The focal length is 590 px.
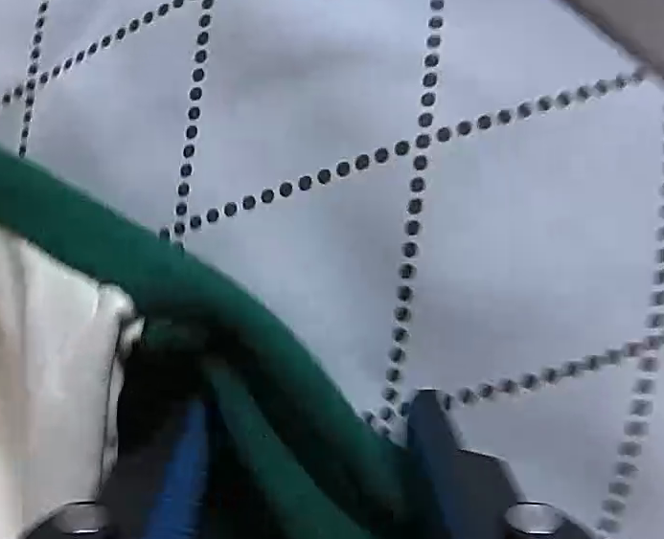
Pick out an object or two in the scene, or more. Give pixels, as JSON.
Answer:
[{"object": "white quilted cover", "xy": [501, 34]}]

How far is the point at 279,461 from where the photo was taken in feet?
0.323

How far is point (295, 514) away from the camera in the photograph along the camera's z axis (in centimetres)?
9.6

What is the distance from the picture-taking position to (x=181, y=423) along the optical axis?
0.321 feet

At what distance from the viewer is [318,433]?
9.7 cm

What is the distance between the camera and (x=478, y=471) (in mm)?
89

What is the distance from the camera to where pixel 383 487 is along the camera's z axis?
9.7cm

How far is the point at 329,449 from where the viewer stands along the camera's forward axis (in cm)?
9.7

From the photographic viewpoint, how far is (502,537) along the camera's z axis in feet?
0.253
